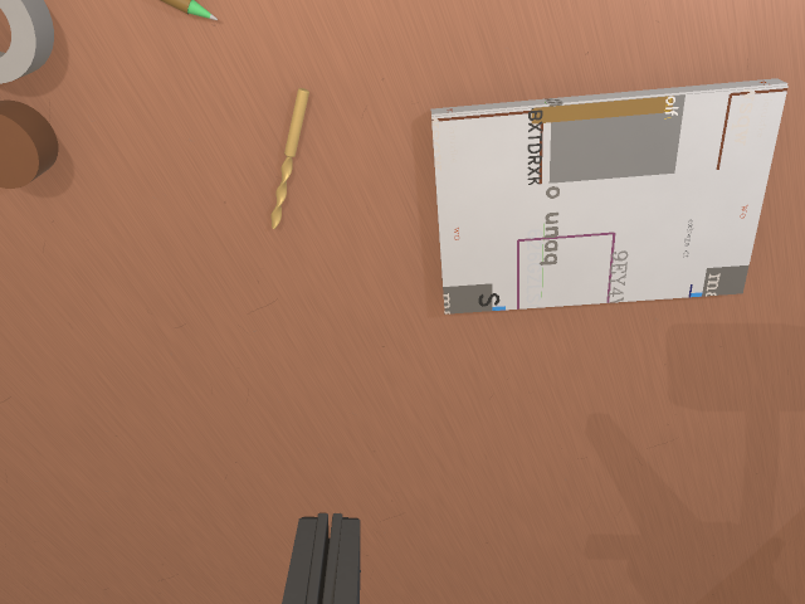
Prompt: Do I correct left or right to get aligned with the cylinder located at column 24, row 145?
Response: left

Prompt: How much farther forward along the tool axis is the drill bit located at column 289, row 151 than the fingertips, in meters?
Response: 0.271

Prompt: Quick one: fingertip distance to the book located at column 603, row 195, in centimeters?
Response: 29.5

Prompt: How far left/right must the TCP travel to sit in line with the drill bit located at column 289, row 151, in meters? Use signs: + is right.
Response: -0.050

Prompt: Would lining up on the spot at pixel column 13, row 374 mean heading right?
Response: no

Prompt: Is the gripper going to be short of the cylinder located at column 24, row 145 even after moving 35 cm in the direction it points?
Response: no

